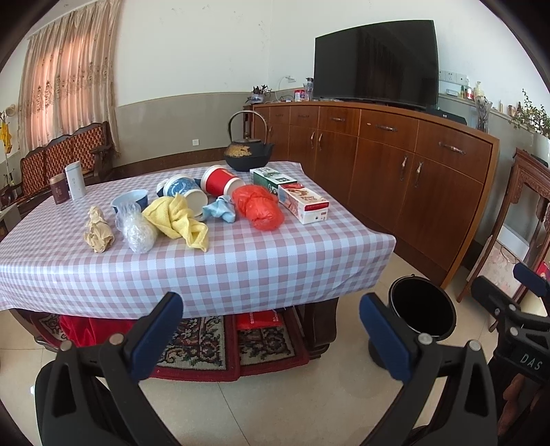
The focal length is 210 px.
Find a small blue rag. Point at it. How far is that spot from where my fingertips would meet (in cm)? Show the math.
Where the fingertips would meet: at (268, 288), depth ≈ 13.1 cm
Small blue rag: at (220, 211), depth ≈ 33.2 cm
Ahead = object depth − fingertip depth = 33.2 − 13.1 = 20.1 cm
Right of the fingertips ≈ -7.8 cm
Down from the fingertips ≈ -7.1 cm
Total distance = √(ahead² + right² + down²) = √(20.1² + (-7.8)² + (-7.1)²) = 22.7 cm
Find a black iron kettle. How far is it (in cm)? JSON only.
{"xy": [248, 156], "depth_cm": 57.3}
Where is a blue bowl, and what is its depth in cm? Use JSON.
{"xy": [130, 202], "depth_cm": 28.7}
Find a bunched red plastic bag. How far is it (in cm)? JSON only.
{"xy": [260, 207], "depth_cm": 31.2}
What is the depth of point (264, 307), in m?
0.34
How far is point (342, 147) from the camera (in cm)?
118.4
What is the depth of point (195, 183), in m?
0.38
